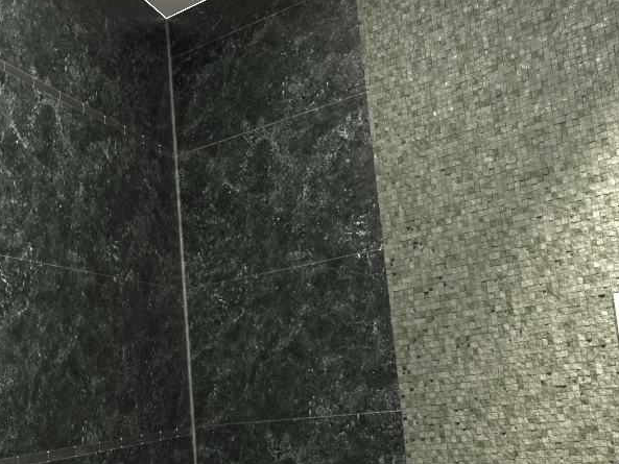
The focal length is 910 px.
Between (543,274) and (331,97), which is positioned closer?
(543,274)

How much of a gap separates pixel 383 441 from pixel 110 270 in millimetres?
1099

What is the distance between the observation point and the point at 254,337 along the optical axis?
3.51 meters

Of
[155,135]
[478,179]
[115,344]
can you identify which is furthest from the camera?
[155,135]

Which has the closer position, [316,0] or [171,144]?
[316,0]

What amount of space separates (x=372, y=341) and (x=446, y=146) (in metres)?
0.71

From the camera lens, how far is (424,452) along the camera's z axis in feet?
9.65

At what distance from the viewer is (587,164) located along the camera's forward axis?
2.62 meters

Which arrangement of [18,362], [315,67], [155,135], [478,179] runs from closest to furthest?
[18,362] → [478,179] → [315,67] → [155,135]

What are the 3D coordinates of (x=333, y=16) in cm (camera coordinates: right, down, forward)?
(9, -79, 335)

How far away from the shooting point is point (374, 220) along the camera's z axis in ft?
10.3

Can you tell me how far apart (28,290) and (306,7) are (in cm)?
147

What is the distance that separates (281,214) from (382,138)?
536 millimetres

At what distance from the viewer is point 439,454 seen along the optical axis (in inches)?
114

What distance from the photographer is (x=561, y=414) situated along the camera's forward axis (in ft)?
8.60

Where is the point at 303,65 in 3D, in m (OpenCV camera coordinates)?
(-0.02, -0.62, 3.43)

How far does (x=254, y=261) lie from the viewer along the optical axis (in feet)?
11.6

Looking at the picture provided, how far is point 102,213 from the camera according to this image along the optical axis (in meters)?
3.22

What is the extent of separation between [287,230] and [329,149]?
350mm

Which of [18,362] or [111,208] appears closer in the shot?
[18,362]

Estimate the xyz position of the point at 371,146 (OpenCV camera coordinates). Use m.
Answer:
(0.22, -0.30, 3.19)

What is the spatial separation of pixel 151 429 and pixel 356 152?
4.06 ft

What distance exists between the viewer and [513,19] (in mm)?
2828
